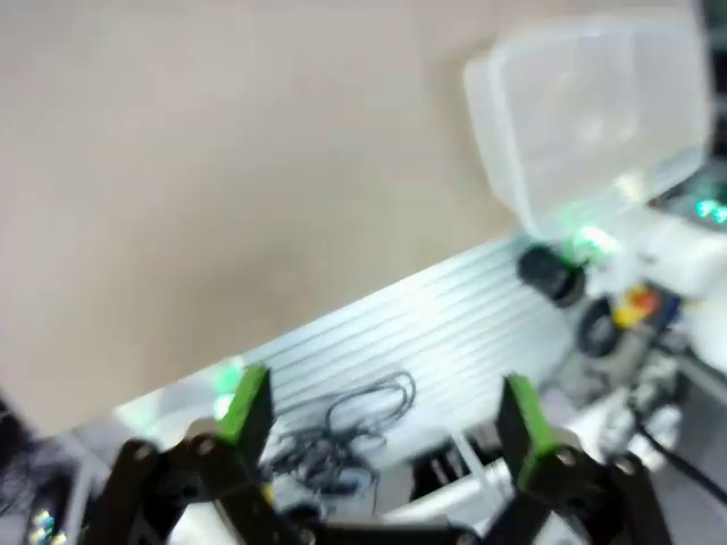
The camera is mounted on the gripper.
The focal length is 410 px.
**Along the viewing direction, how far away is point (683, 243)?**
19.0 inches.

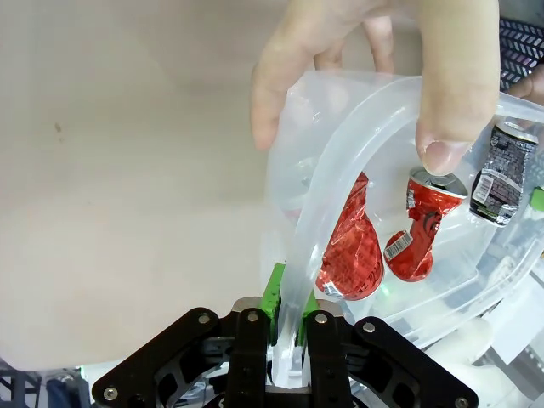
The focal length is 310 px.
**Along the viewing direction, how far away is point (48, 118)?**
9.0 inches.

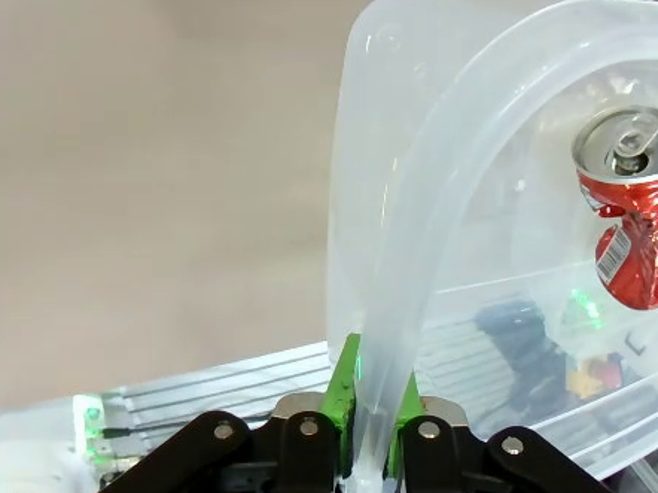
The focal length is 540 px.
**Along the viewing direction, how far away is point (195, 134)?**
12.9 inches.

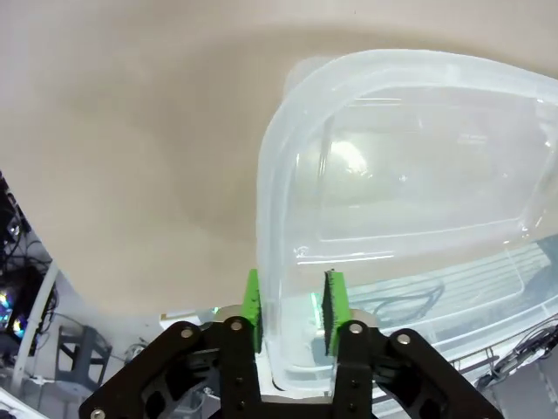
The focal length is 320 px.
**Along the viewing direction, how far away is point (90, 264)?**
9.3 inches.

